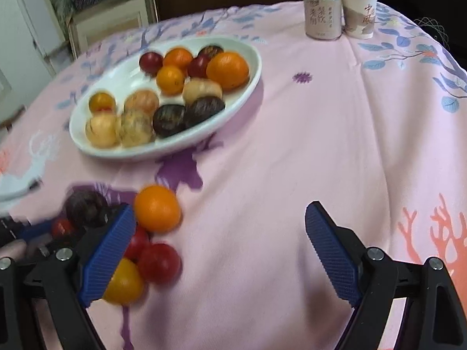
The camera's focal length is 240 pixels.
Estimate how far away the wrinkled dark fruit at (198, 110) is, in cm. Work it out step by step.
True size: about 3.6 cm
Opposite edges: (184, 119), (219, 98)
Size in the image = sqrt((219 - 184)^2 + (119 - 98)^2) = 41 px
Depth = focal length * true size / size in the image = 240 * 3.6 / 41 = 21.1 cm
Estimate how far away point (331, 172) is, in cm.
18.5
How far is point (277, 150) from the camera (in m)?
0.213
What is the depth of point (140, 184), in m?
0.218
